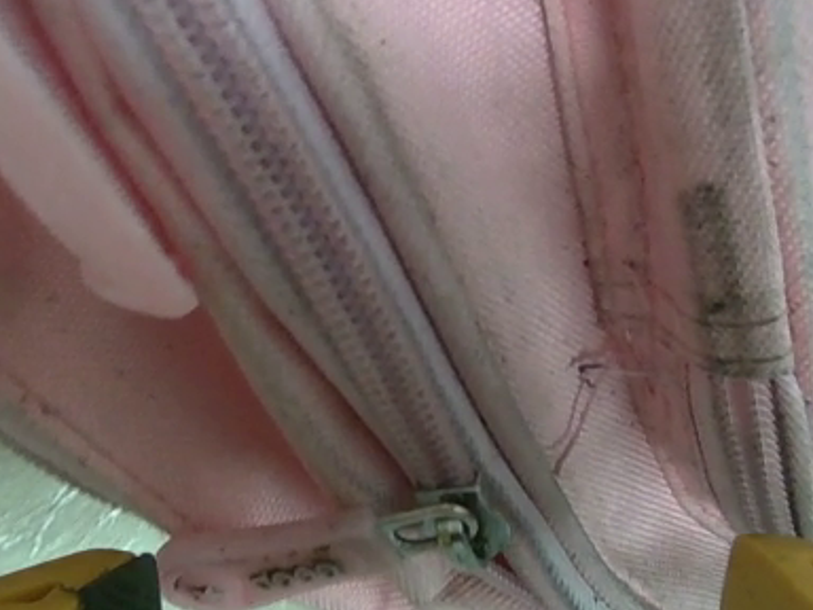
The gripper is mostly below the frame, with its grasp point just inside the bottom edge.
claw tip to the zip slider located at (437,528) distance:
0.9 centimeters
